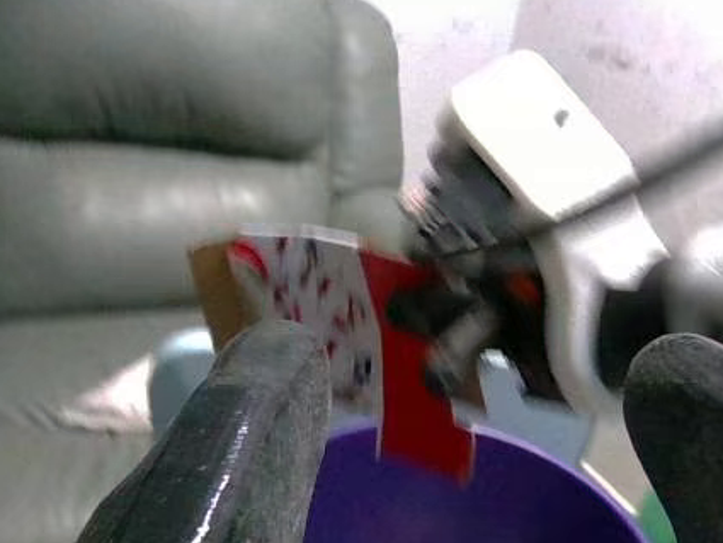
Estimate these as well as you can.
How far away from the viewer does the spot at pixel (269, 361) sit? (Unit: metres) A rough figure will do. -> Estimated at 0.08 m.
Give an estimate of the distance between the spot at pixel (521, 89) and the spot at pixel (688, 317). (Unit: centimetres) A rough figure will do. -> Around 8 cm, point to point.
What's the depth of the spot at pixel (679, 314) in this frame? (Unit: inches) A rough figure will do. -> The depth is 7 in.
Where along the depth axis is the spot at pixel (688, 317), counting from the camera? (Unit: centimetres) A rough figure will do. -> 19 cm or so.
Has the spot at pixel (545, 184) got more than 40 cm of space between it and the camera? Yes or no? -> No
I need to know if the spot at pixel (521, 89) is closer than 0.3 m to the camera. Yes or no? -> Yes
